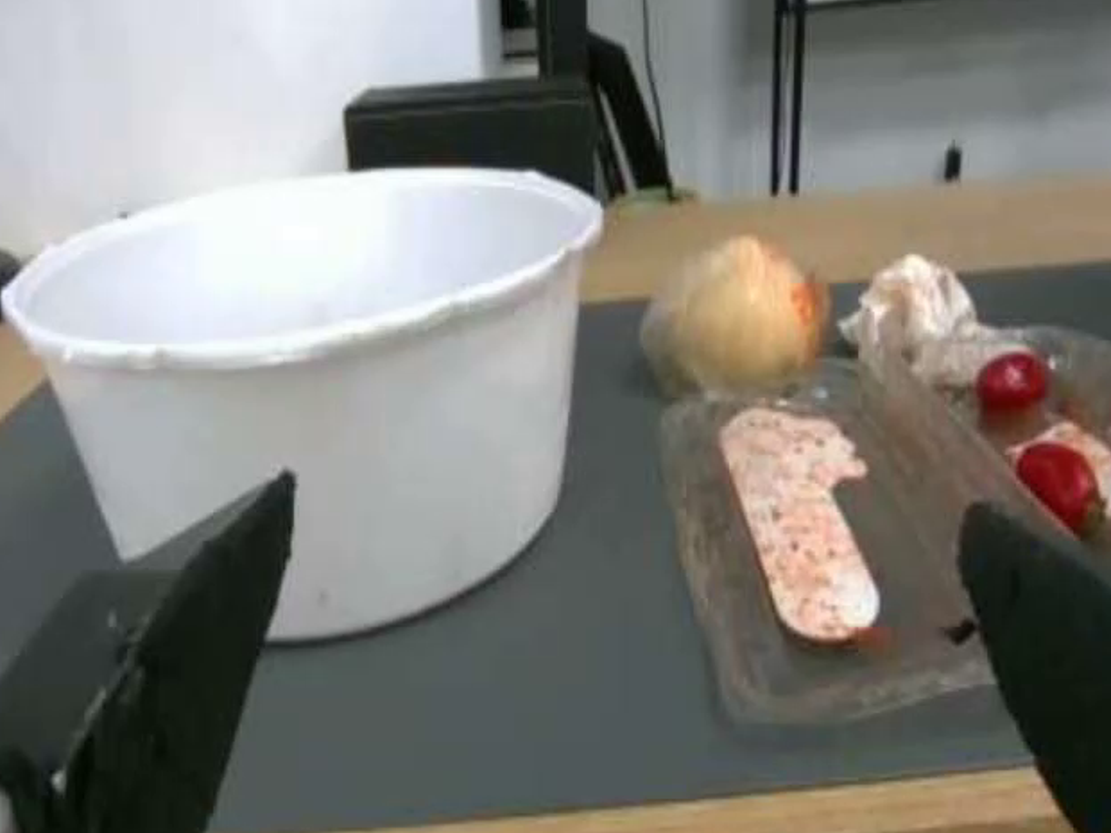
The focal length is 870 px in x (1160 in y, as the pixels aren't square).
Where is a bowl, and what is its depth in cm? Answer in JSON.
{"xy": [325, 382], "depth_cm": 26.6}
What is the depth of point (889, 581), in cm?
31.7
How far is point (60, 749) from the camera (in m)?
0.08
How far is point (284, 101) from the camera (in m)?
0.80
